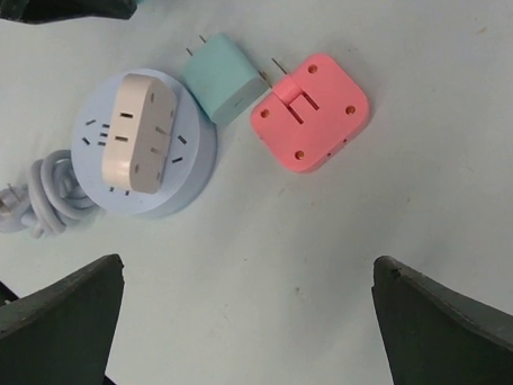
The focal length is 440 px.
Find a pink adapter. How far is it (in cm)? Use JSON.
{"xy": [316, 108], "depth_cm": 26.8}
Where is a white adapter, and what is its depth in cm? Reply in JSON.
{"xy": [146, 104], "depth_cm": 23.5}
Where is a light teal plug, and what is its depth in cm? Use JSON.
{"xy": [221, 78], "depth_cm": 27.7}
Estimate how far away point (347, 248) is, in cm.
26.9
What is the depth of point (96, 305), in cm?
12.3
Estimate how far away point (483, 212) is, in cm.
24.3
